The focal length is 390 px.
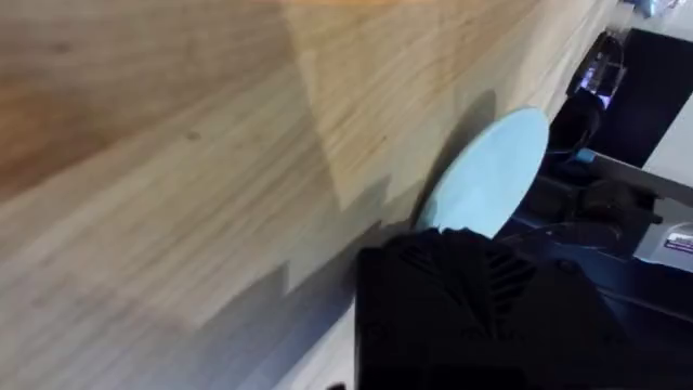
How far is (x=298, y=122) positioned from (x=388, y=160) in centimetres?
6.2

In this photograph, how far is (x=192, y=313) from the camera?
3.20 inches

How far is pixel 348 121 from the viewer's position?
103 millimetres

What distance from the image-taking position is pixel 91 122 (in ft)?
0.16

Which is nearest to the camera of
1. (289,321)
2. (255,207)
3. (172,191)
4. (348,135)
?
(172,191)

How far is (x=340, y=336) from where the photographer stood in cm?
18.7

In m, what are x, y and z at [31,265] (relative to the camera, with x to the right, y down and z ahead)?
(-0.039, 0.008, 0.049)

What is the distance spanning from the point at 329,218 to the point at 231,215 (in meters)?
0.04

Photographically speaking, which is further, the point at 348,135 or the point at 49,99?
the point at 348,135

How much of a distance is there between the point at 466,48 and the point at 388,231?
0.09 metres

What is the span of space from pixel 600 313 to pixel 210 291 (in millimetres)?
118

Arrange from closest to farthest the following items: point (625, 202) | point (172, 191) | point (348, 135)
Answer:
point (172, 191)
point (348, 135)
point (625, 202)

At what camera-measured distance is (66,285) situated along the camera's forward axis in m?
0.05

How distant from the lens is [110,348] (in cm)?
6.6

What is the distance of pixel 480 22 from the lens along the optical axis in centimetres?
16.0

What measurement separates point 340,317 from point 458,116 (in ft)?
0.36

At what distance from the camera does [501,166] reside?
21.3 cm

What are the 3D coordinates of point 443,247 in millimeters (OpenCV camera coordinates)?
(41, 20, 160)

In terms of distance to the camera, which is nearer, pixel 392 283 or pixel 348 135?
pixel 348 135

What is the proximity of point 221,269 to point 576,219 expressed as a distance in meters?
0.44

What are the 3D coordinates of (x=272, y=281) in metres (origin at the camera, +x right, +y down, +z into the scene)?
(-0.019, 0.022, 0.105)

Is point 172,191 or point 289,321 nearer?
point 172,191

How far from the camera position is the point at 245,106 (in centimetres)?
6.9
